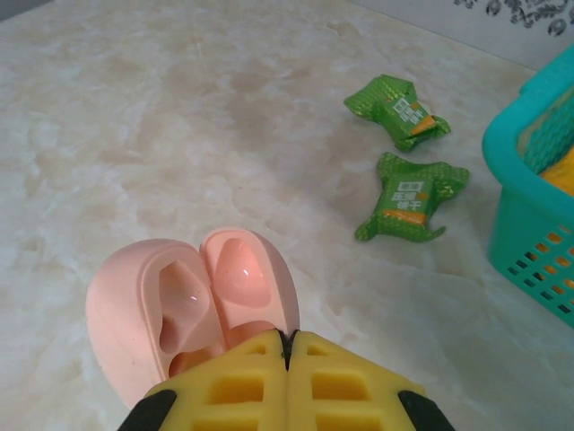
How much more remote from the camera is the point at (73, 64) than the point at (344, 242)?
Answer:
0.145 m.
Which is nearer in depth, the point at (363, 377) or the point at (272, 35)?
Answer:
The point at (363, 377).
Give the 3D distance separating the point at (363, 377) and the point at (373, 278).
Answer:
0.175 m.
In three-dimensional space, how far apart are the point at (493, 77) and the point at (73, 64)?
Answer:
0.456 m.
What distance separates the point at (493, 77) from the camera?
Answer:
0.350 m.
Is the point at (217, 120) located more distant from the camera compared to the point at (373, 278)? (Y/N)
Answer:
Y.
